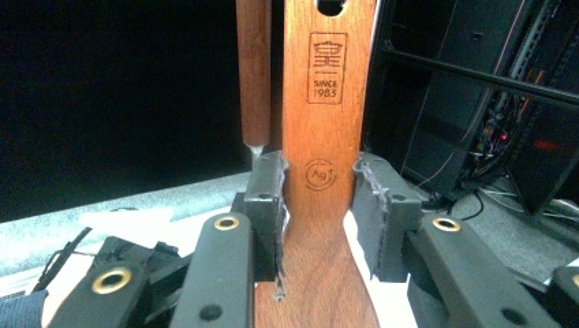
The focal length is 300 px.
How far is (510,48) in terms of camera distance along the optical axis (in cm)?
113.4

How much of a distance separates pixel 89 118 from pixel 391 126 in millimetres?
1240

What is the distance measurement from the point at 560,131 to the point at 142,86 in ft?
6.03

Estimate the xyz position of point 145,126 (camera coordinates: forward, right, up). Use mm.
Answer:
(1191, -578, 150)

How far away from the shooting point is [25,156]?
1017 millimetres

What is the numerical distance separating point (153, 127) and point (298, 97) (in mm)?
1260

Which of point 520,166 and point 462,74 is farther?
point 520,166

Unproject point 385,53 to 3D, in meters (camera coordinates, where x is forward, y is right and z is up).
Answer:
(1.281, 0.419, 0.474)

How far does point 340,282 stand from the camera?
9.8cm

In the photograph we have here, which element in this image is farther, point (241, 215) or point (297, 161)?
point (297, 161)

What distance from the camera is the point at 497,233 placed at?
4.894 ft

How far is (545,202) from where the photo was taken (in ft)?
4.45

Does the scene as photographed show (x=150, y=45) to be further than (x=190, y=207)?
No

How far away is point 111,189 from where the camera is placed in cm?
125.8

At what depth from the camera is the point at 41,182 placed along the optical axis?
109.1 cm

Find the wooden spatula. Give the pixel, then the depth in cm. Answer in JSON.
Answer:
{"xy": [327, 137], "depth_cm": 9.3}

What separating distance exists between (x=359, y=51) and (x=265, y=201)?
0.166 ft

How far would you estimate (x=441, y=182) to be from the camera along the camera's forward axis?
5.131ft
